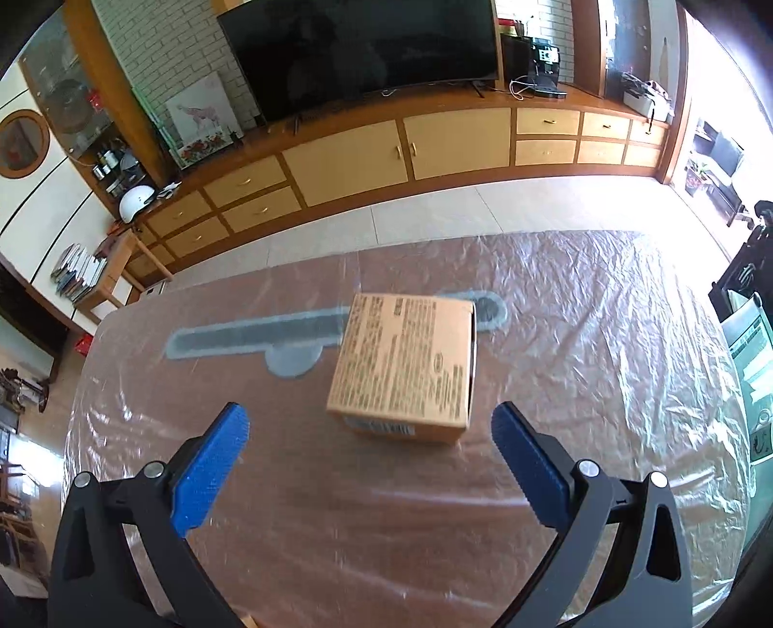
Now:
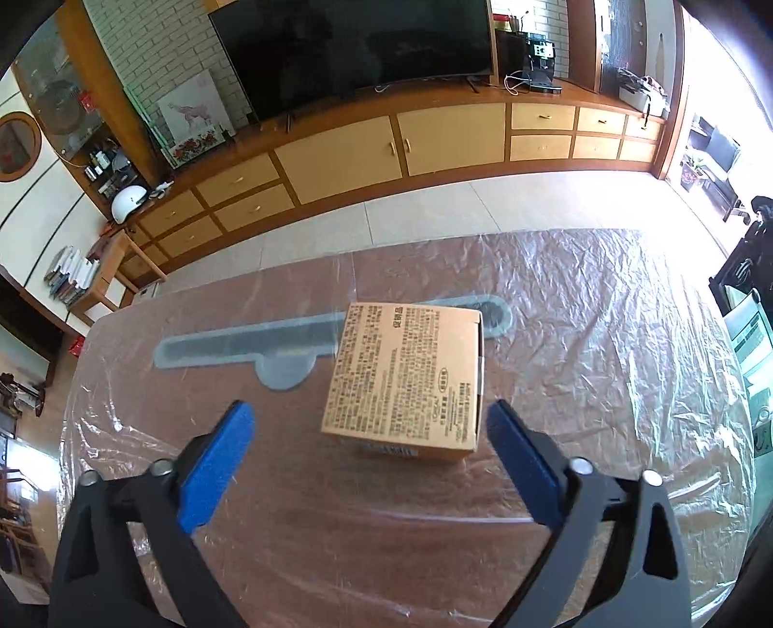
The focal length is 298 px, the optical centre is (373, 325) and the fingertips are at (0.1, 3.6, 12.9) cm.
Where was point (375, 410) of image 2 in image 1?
[376, 388]
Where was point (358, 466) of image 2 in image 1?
[360, 447]
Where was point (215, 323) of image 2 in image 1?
[225, 317]
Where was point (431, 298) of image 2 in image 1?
[431, 293]
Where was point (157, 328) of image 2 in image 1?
[164, 325]
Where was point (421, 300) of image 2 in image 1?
[421, 294]
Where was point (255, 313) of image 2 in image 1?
[263, 308]
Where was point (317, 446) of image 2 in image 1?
[322, 428]
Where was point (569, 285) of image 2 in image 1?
[562, 283]
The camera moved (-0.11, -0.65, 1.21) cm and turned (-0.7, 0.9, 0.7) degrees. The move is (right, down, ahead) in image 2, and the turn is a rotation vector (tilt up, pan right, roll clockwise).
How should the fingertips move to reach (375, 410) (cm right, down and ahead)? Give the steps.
Same point in image 1: (376, 388)
Lens distortion: small
Without the rotation = (376, 388) rotated by (0.7, -0.9, -0.7) degrees = (372, 384)
Disparity in y = 384 − 410 = -26 px
Pixels from centre = 384 − 325 = 59 px
Depth = (focal length × move down − pixels from centre × move ahead) ÷ disparity = (298 × (-0.65) − 59 × 1.21) ÷ (-26) = (-193.7 − 71.39) ÷ (-26) = -265.09 ÷ (-26) = 10.2 cm
Right of the camera = (x − centre x) × depth ÷ focal length = (375 − 373) × 10.2 ÷ 298 = 0.1 cm
Down from the camera = (y − centre y) × depth ÷ focal length = (410 − 325) × 10.2 ÷ 298 = 2.9 cm
Offset = (right, down, depth) − fingertips = (0.1, 2.9, 10.2) − (0.1, 3.6, 12.9) = (0.0, -0.7, -2.7) cm
Between the fingers? maybe
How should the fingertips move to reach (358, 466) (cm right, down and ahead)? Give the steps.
Same point in image 1: (360, 447)
Lens distortion: too large to triangulate
Estimated depth ≈ 13.6 cm
Right of the camera ≈ -0.7 cm
Down from the camera ≈ 7.0 cm
Offset = (right, down, depth) − fingertips = (-0.7, 7.0, 13.6) − (0.1, 3.6, 12.9) = (-0.8, 3.4, 0.7) cm
Between the fingers? no
